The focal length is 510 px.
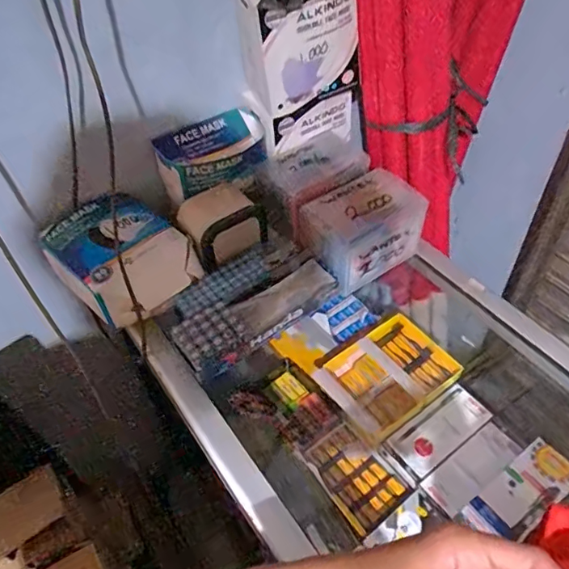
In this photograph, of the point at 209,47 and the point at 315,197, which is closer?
the point at 315,197

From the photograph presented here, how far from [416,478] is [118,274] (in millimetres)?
449

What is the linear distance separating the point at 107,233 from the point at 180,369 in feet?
0.58

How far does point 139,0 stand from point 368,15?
0.842 feet

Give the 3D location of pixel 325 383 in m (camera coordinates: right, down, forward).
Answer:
(0.057, 0.139, 0.721)

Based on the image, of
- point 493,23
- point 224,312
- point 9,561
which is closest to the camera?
point 224,312

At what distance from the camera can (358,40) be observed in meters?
0.61

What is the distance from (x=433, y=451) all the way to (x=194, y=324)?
0.37 m

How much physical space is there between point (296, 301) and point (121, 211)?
22.8 centimetres

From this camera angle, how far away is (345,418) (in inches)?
28.78

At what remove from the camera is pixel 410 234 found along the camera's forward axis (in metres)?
0.61

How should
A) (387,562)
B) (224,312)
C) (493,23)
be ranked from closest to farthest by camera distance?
(387,562) < (224,312) < (493,23)

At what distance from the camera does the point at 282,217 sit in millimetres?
609

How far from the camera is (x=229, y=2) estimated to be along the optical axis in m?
0.68

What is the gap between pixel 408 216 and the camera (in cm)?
59.2

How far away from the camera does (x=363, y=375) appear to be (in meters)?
0.74

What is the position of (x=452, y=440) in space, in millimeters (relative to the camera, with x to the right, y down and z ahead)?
(225, 210, 689)

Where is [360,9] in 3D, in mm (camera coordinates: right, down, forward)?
(87, -312, 582)

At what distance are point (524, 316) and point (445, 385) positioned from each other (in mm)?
428

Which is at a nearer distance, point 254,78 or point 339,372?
point 254,78

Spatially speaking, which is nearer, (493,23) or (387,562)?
(387,562)

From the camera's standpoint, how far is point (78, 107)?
56.1 cm

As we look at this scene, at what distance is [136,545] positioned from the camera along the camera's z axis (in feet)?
2.21
